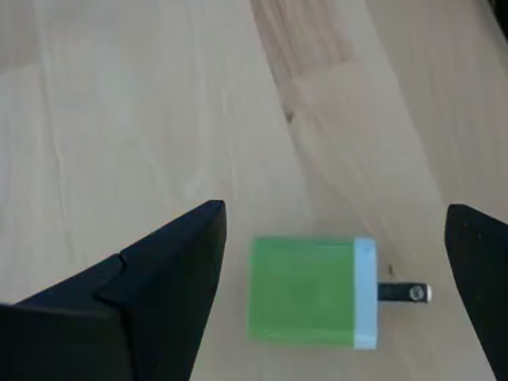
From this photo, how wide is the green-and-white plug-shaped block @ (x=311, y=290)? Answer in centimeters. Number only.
4.2
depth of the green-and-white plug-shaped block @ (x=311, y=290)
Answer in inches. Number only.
5.5
